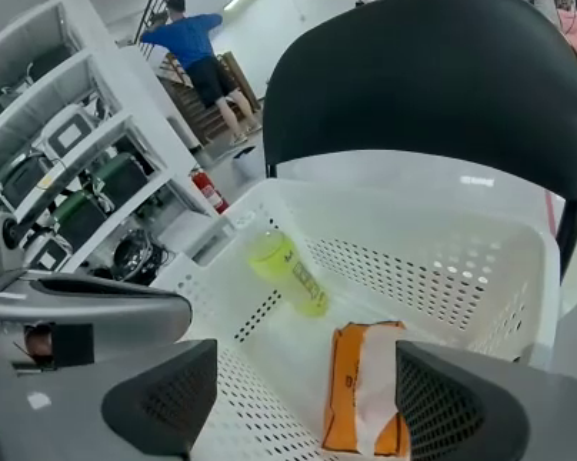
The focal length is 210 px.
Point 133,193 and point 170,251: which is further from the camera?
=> point 170,251
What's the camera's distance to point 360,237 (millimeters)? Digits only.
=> 257
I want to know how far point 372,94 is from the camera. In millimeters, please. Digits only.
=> 217
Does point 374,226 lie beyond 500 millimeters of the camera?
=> no
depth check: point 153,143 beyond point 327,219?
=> yes
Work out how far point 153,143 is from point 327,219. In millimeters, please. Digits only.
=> 1618
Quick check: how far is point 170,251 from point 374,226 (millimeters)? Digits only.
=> 1410
